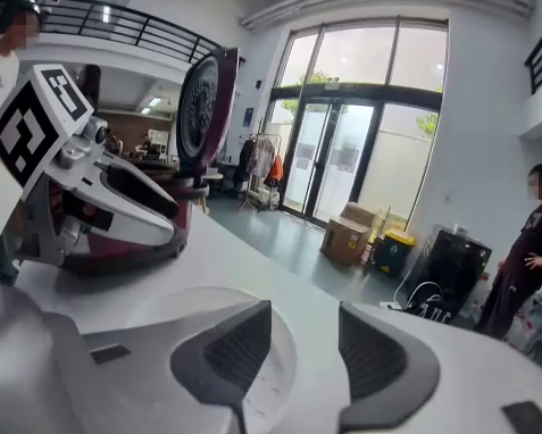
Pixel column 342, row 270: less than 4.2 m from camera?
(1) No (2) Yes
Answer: 2
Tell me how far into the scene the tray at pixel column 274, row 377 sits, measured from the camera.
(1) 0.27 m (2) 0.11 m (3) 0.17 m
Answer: 3
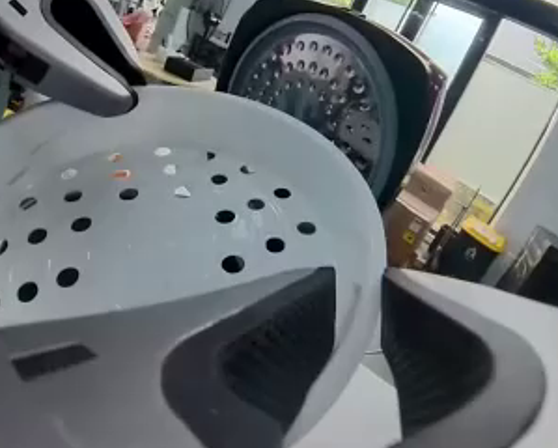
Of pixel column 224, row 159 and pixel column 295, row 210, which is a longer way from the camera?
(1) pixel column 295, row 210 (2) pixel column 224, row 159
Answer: 2
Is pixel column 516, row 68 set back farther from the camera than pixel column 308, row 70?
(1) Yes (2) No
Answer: 1
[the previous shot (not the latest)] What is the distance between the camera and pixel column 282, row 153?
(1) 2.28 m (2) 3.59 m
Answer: 2
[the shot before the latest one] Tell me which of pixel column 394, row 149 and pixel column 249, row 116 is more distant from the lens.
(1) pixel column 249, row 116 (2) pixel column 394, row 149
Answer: 1
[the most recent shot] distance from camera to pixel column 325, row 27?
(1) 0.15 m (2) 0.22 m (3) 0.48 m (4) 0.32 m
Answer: 2
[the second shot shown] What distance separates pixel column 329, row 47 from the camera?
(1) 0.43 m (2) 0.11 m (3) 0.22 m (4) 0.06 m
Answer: 3
